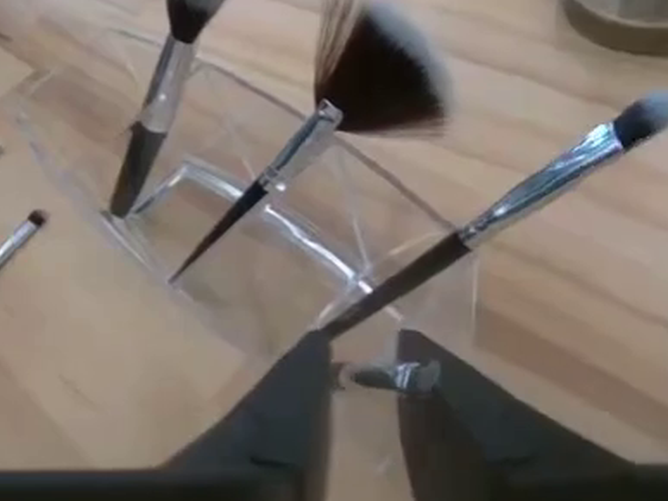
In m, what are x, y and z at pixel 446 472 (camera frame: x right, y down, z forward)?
(0.015, 0.030, 0.076)

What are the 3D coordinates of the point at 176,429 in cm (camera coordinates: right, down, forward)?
(-6.1, 6.9, 21.4)

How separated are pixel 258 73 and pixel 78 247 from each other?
13.7 cm

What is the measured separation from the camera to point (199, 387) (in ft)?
0.727

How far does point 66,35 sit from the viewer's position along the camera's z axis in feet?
1.259

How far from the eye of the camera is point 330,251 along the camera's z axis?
0.245 m

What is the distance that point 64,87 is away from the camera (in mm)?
351

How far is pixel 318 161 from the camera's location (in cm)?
27.4

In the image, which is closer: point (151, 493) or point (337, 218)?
point (151, 493)

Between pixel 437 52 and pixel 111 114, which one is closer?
pixel 437 52

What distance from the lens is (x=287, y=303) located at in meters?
0.234

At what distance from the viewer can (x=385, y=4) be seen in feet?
1.080

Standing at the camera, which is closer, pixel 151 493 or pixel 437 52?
pixel 151 493

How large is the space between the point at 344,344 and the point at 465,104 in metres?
0.136

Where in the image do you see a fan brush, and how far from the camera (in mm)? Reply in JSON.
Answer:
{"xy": [344, 92], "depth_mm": 144}

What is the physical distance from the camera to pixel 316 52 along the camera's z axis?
31.8cm

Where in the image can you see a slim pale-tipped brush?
[523, 204]

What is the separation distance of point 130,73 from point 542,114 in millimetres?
241
